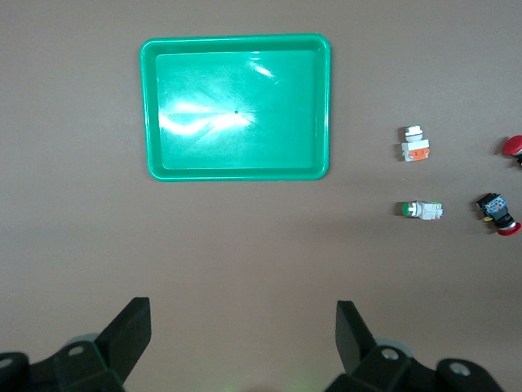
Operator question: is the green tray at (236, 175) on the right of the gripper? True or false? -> False
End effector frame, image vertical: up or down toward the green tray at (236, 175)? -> Up
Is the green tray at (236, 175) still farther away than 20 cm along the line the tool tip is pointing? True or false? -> True
